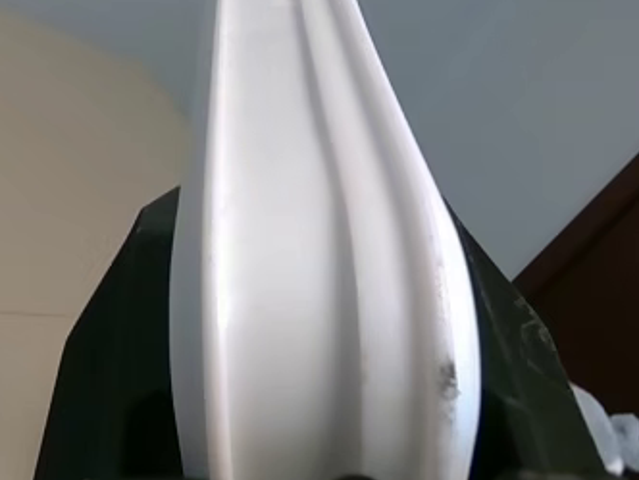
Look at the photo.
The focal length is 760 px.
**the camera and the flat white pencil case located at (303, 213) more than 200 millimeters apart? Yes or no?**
no

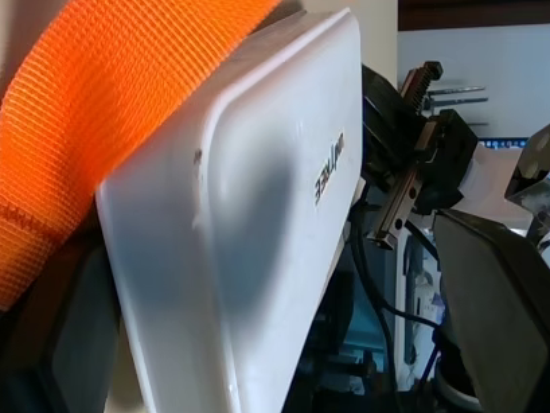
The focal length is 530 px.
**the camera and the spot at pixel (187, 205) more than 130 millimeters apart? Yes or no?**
no

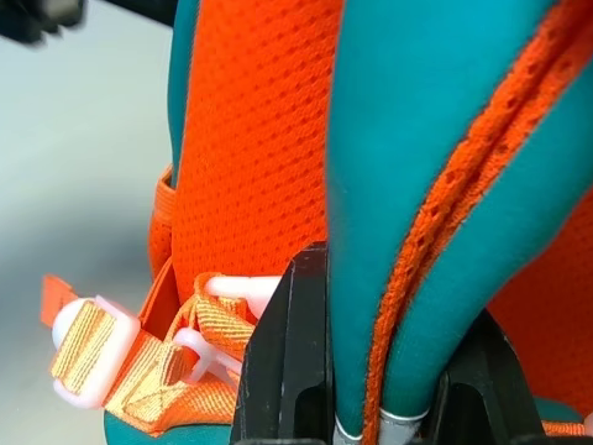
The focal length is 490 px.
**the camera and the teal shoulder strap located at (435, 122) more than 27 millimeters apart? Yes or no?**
yes

